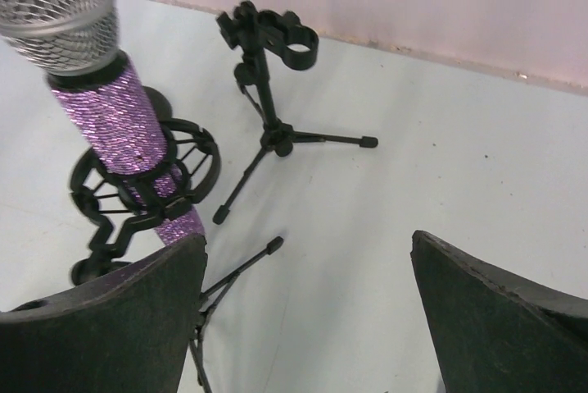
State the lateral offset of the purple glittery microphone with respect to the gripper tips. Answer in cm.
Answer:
Left: 10.3 cm
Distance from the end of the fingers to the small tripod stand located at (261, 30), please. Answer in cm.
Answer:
19.2 cm
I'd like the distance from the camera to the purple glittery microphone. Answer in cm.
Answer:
14.6 cm
